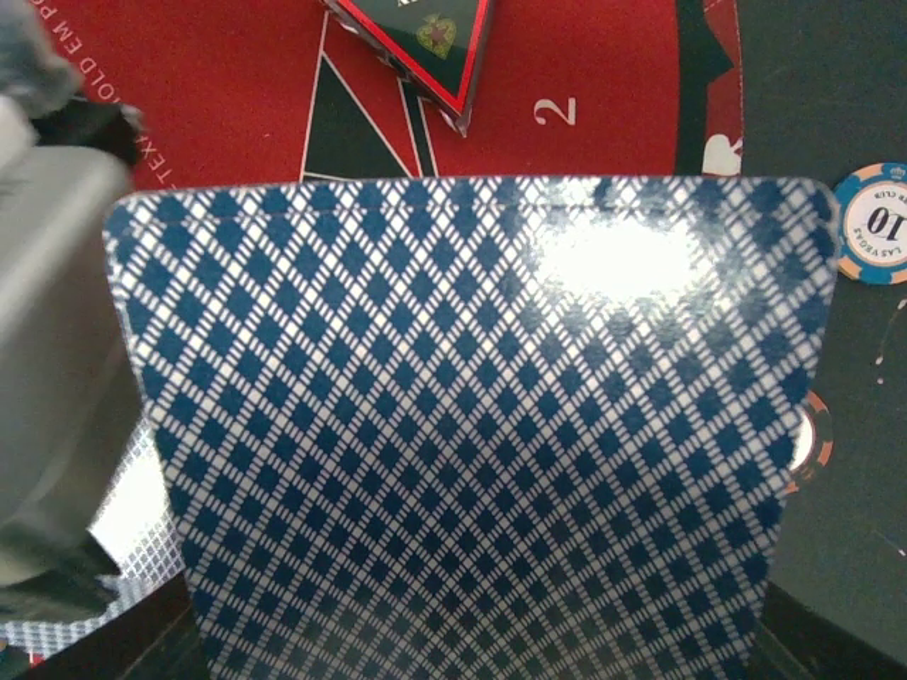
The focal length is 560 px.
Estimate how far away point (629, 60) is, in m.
0.180
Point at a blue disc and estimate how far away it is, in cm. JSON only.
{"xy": [870, 194], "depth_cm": 18.0}
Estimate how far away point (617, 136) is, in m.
0.182
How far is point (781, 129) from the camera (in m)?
0.182
